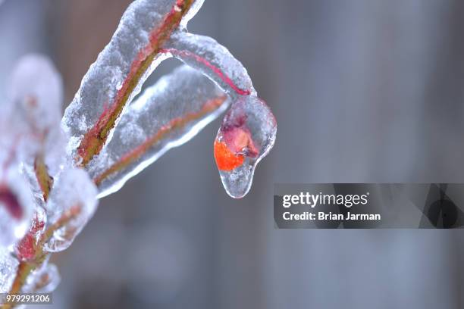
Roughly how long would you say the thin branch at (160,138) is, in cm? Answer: 2.7 centimeters
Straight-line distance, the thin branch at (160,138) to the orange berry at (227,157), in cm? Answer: 1.5 centimeters
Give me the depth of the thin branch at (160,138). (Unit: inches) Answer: 5.7 inches
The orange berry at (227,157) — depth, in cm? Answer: 13.6 centimeters
